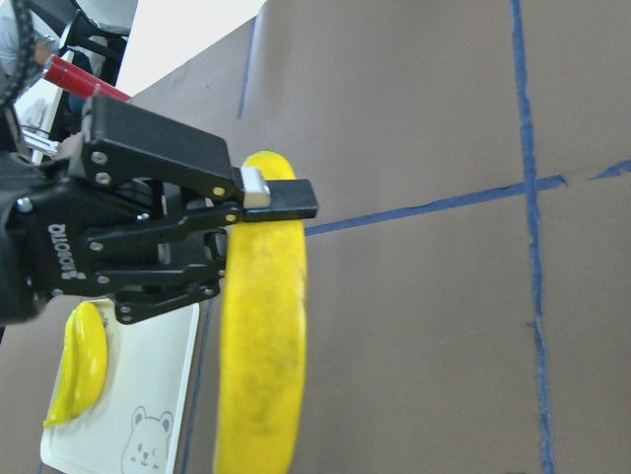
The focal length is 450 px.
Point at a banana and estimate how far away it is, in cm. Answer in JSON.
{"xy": [84, 357], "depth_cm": 70.4}
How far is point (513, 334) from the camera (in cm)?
34.3
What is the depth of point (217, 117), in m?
0.721
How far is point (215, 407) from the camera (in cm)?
53.0
